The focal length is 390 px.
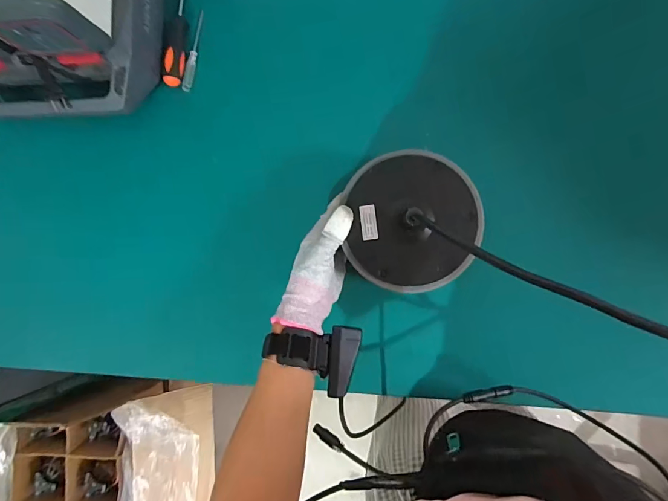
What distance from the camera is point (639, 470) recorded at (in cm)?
116.4

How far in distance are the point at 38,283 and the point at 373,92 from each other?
560mm

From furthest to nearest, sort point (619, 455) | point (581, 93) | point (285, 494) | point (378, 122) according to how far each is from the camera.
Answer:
point (619, 455) → point (378, 122) → point (581, 93) → point (285, 494)

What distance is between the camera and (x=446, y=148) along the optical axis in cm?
60.8

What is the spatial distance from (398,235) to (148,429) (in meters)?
0.81

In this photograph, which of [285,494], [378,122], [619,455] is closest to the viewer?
[285,494]

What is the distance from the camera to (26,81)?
492 mm

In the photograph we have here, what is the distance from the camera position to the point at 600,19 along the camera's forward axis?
0.46 meters

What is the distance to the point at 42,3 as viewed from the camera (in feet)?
1.19

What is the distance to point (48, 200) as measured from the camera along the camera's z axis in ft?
1.70

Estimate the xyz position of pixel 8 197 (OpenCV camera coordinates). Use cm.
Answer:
(-44.0, -7.3, 51.0)

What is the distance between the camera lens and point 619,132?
0.46 metres

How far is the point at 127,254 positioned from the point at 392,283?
403 millimetres

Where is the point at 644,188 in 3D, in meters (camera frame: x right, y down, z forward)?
(0.360, -0.073, 0.451)

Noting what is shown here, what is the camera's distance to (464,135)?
0.59m

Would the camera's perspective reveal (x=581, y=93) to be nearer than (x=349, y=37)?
Yes

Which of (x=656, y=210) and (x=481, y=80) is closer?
(x=656, y=210)

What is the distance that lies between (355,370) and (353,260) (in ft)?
0.52

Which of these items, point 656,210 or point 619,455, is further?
point 619,455

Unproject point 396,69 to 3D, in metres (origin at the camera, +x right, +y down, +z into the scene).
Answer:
(0.102, -0.296, 0.615)

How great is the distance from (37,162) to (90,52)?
19.0cm

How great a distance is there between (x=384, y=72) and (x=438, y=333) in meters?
0.42

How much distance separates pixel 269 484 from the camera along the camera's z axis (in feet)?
1.02
